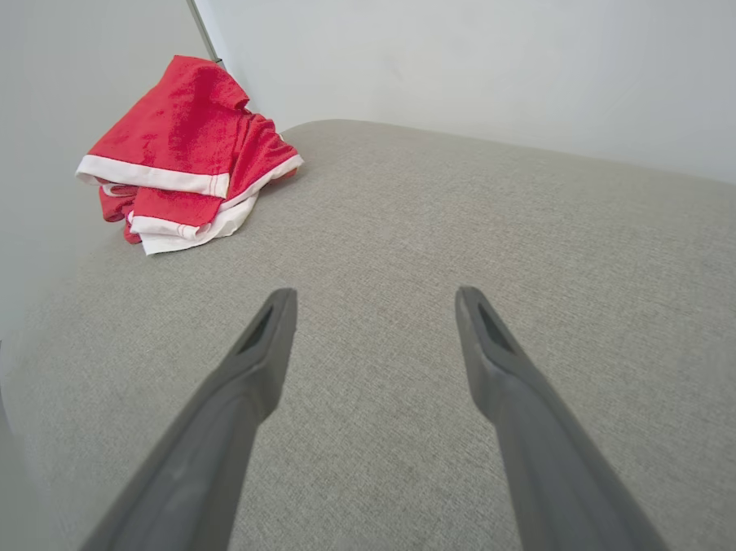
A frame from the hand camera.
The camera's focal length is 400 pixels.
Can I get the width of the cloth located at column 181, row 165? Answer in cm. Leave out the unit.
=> 17.3
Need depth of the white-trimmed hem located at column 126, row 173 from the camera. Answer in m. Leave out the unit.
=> 0.377
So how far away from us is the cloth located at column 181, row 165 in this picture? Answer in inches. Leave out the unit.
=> 15.1
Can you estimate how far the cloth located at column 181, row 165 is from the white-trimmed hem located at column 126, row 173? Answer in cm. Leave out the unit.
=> 5.1
